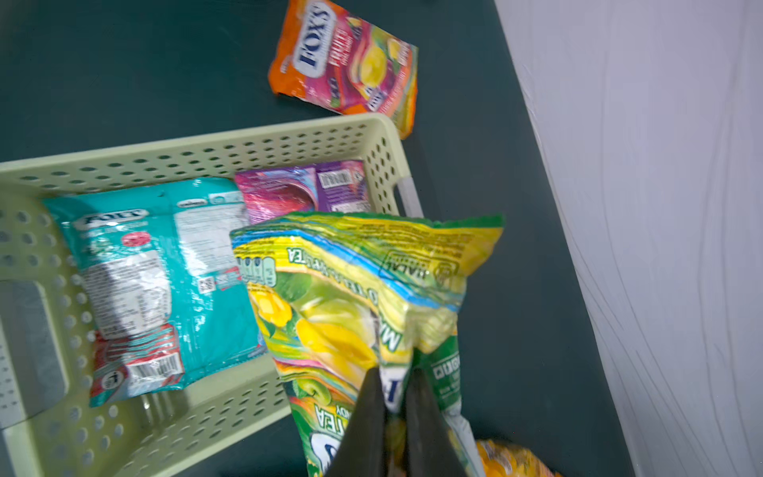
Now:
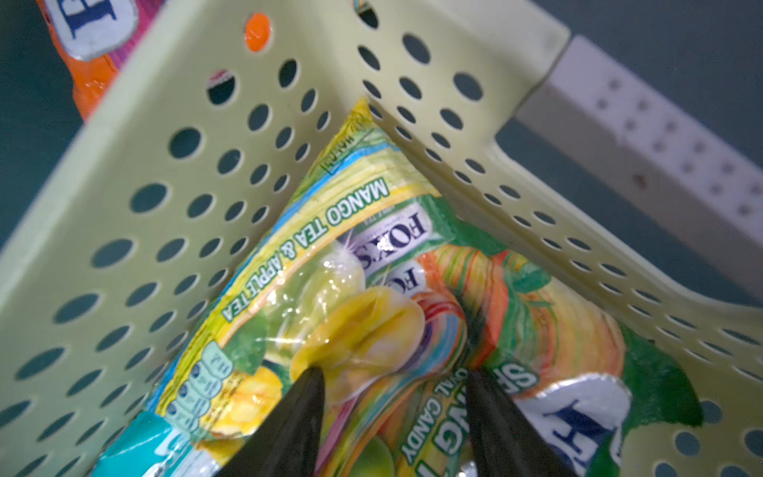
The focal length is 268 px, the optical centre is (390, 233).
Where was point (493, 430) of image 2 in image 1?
on the gripper
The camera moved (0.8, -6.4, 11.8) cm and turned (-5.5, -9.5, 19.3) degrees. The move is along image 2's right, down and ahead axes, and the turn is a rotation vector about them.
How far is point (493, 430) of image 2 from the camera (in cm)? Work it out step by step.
Match in image 1: it moves with the camera, so can't triangulate
Depth by eye ≈ 6.8 cm
